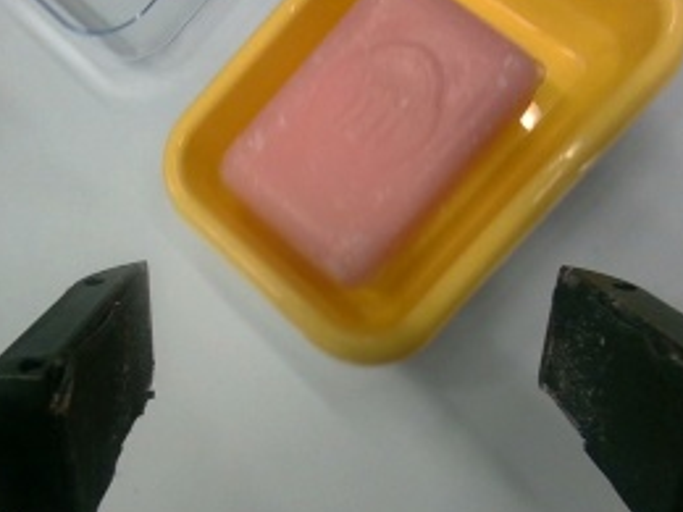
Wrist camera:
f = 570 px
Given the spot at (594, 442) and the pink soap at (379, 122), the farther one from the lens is the pink soap at (379, 122).
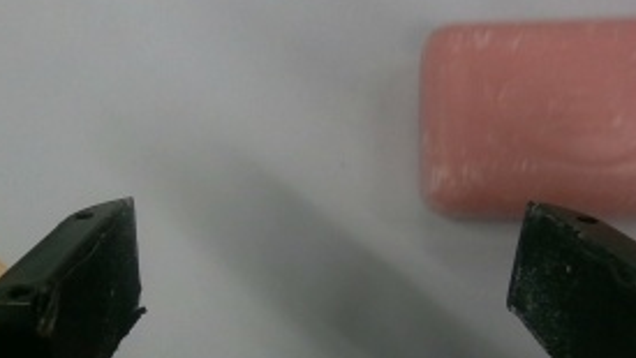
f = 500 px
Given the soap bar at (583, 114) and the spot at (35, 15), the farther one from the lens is the spot at (35, 15).
